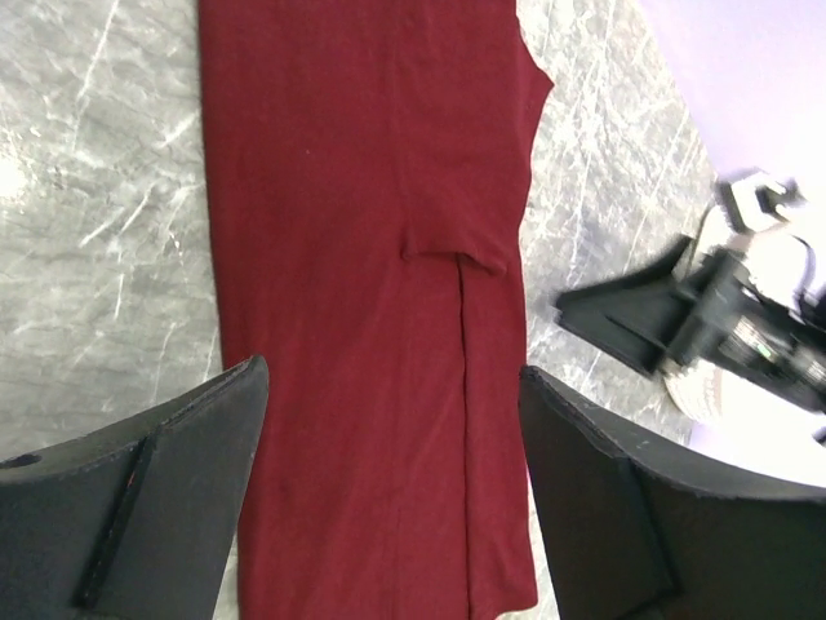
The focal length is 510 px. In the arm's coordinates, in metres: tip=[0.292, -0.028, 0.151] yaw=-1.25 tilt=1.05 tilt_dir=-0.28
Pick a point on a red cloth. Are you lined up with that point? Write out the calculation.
Red cloth: pixel (371, 123)
Spot straight below the gripper: (200, 330)
Gap right in the picture ≈ 0.101 m
Gap up in the picture ≈ 0.118 m
Picture right, in the arm's axes = (cos(yaw), sin(yaw)) = (cos(-1.25), sin(-1.25)) = (0.315, -0.949)
Picture up, in the arm's axes = (-sin(yaw), cos(yaw)) = (0.949, 0.315)
Move = gap right × picture right + gap up × picture up = 0.101 × (0.315, -0.949) + 0.118 × (0.949, 0.315) = (0.144, -0.059) m
Goal = tip + move = (0.292, -0.028) + (0.144, -0.059) = (0.436, -0.087) m
Length of the move = √(0.144² + (-0.059)²) = 0.156 m
Lined up (within 0.02 m)? 0.156 ≥ 0.02, so no
